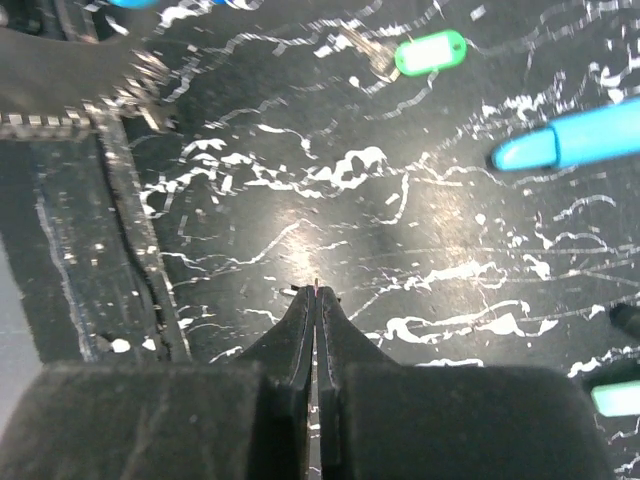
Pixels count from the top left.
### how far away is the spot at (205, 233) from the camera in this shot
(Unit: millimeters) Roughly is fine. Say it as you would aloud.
three hundred twenty-three millimetres

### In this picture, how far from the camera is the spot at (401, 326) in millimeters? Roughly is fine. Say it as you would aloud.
three hundred one millimetres

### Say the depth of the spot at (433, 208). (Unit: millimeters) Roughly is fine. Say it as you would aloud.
two hundred eighty-eight millimetres

